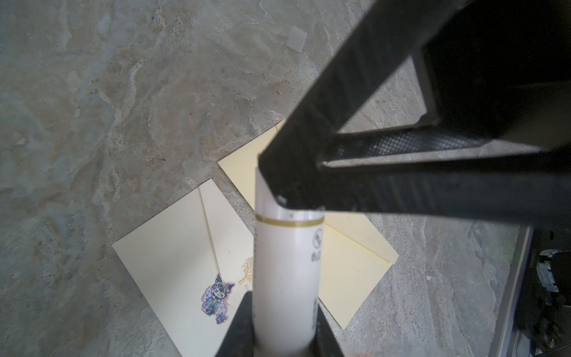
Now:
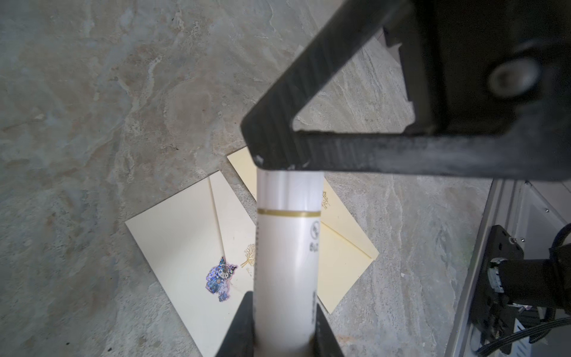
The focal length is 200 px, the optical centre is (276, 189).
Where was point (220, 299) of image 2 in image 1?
[218, 321]
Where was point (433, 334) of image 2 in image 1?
[470, 345]
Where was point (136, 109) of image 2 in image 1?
[119, 121]
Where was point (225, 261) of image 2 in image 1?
[221, 279]
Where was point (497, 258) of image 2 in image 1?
[547, 250]
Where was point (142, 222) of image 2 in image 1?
[129, 243]
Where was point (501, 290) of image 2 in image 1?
[555, 289]
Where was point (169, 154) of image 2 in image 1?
[156, 166]
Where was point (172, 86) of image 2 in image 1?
[155, 91]
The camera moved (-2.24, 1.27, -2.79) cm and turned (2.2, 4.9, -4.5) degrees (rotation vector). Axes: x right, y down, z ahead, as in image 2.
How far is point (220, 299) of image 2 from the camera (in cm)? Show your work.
Match in image 1: (218, 321)
Lens distortion: small, but non-square pixels can throw off triangulation
Depth by eye ≈ 20.9 cm
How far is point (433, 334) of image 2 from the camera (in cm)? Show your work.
Match in image 1: (470, 345)
Lens distortion: small, but non-square pixels can throw off triangulation
Depth by eye ≈ 28.0 cm
